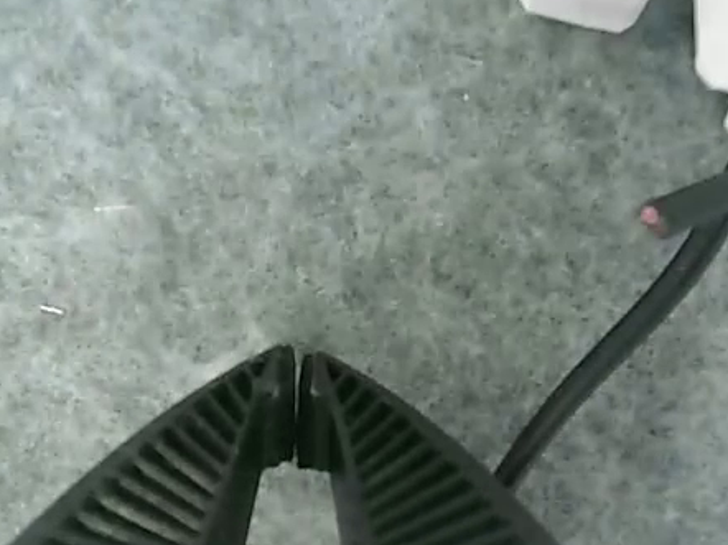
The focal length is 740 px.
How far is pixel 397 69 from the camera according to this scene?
0.138 metres

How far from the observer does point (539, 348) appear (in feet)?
0.443

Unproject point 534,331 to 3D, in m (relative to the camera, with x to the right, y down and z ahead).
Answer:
(0.031, 0.011, 0.135)

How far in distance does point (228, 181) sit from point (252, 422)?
5.0 cm

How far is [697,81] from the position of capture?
0.136 meters

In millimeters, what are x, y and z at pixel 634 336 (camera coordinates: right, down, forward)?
(47, 11, 131)

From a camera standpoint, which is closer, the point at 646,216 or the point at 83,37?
the point at 646,216

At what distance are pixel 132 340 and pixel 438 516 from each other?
0.234ft

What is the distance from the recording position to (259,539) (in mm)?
135

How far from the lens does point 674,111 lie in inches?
5.35

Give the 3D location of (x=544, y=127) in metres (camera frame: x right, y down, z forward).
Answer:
(0.033, -0.027, 0.136)

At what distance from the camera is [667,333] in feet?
0.440

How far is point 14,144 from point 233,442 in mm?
76

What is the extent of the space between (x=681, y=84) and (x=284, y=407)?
0.092 m

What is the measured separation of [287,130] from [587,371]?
0.070 m

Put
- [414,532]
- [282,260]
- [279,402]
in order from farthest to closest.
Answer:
[282,260] → [279,402] → [414,532]

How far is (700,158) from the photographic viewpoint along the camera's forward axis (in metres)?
0.135

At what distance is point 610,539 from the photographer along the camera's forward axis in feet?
0.436

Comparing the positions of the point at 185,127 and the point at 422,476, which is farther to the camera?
the point at 185,127

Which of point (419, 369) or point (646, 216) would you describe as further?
point (419, 369)

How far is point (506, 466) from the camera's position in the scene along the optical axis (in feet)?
0.432

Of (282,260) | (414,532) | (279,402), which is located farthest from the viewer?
(282,260)

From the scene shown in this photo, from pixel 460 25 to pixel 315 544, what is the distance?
0.323 ft
